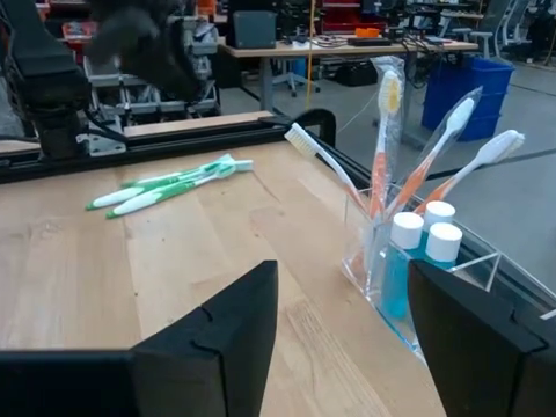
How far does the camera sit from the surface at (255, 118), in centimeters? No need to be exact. Maybe 74 cm.
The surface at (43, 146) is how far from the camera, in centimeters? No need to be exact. The depth is 55 cm.
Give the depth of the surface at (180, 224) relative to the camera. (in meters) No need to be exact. Its depth is about 0.45 m.
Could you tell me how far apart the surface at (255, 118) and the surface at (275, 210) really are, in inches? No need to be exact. Best guess: 13 in.
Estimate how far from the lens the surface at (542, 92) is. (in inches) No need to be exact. The surface at (542, 92) sits about 164 in away.
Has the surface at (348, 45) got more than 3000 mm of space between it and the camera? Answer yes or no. no
